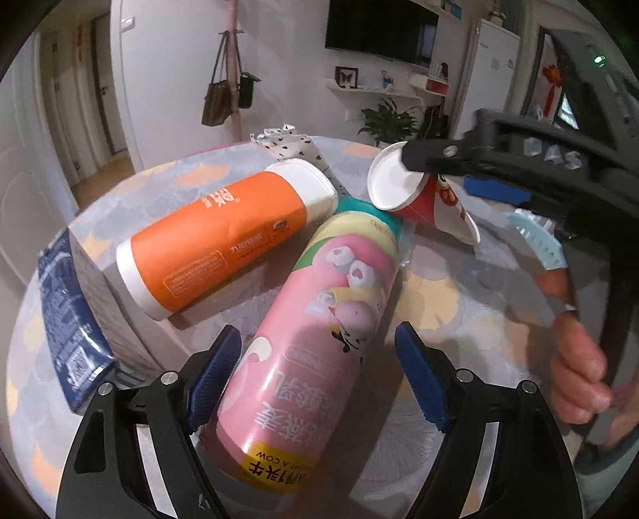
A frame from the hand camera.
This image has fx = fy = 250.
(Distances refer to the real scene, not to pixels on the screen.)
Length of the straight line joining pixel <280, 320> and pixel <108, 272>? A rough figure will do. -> approximately 7 in
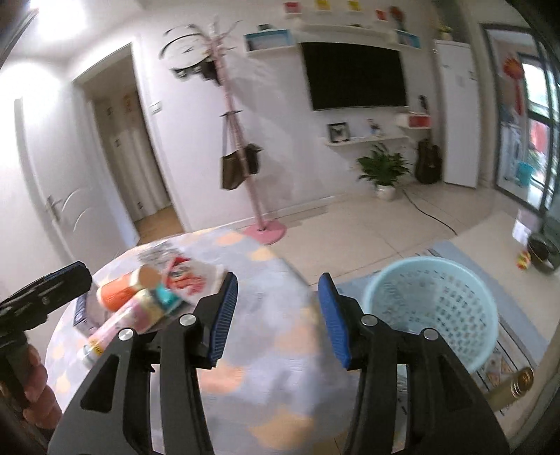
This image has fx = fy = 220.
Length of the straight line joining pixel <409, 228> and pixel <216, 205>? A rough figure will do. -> approximately 65 in
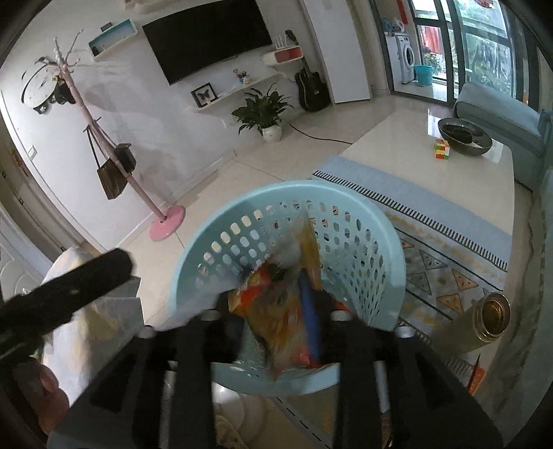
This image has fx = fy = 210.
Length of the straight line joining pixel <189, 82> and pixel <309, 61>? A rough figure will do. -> approximately 55 in
